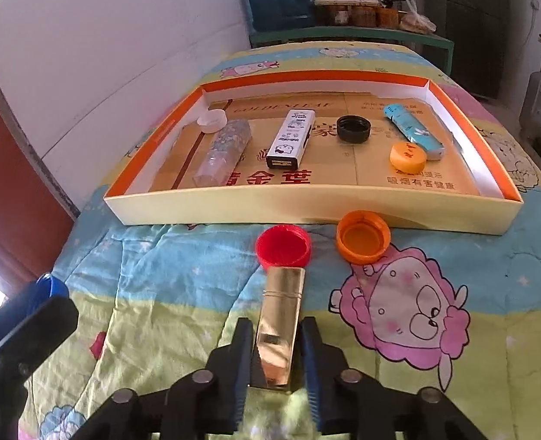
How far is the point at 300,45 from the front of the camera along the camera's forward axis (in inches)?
23.33

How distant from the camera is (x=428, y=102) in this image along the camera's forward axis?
268mm

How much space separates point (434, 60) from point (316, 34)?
1.423 meters

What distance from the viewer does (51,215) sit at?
0.202 m

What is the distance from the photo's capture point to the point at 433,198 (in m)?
0.130

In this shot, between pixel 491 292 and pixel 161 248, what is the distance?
217 mm

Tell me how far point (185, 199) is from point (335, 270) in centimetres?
10.2

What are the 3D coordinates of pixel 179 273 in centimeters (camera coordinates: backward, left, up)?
(-15.8, 5.8, -3.2)

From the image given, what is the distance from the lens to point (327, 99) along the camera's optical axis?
0.293 meters

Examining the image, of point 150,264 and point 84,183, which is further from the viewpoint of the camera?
point 84,183

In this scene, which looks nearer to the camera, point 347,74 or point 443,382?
point 443,382

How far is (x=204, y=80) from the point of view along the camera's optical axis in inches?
18.62

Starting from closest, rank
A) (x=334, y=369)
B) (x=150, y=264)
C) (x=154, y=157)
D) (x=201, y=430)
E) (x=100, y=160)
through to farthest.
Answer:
(x=201, y=430) → (x=334, y=369) → (x=150, y=264) → (x=154, y=157) → (x=100, y=160)

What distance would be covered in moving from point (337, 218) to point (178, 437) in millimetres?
139

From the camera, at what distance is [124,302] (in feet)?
0.492

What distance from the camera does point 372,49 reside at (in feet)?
1.687

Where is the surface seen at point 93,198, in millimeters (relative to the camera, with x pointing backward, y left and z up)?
(-246, 195, 30)
